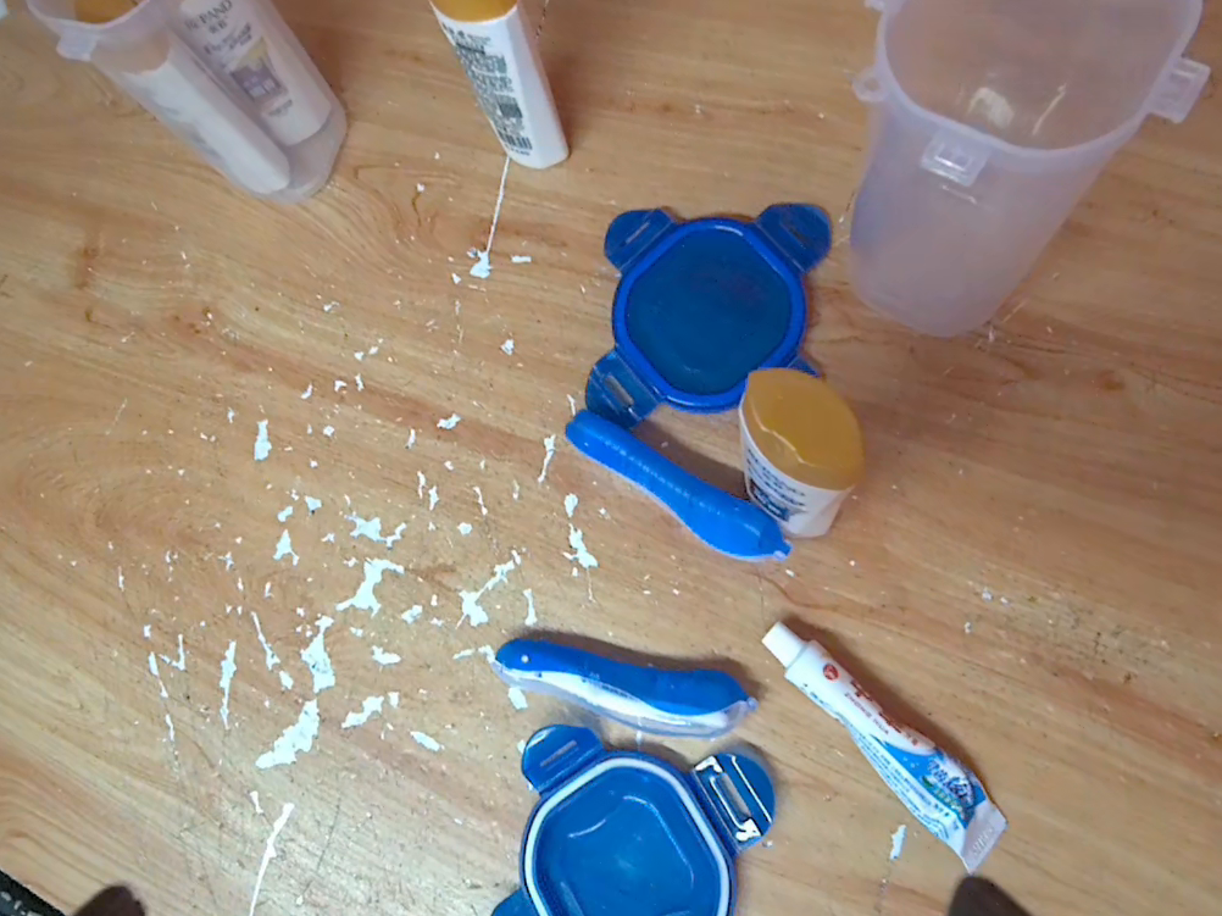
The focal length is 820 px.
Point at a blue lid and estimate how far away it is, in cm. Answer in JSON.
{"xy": [707, 298], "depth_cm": 37.4}
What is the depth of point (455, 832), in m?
0.35
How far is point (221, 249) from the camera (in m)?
0.46
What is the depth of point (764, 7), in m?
0.41
